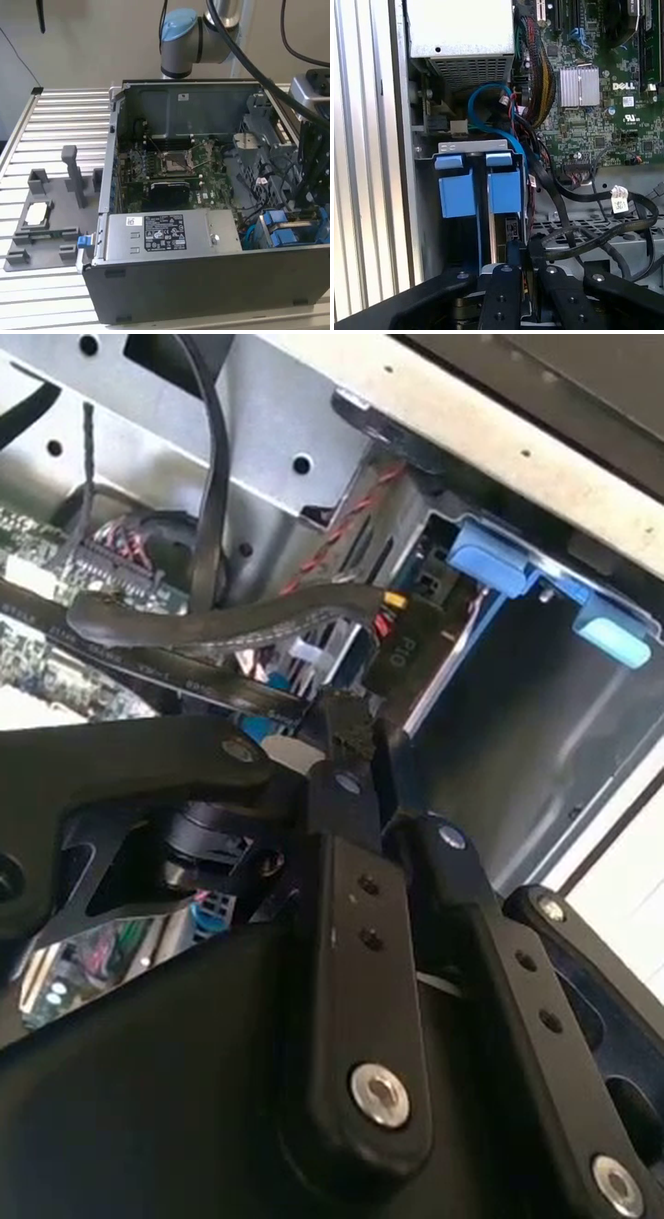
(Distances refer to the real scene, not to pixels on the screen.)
distance from the spot at 468,53 to the spot at 655,279 is roughly 245 mm
Along the optical axis, the spot at 347,64 is offset behind the disk @ 460,195 by 143 mm.
The distance between the lens and the spot at 506,51 is 163 mm.
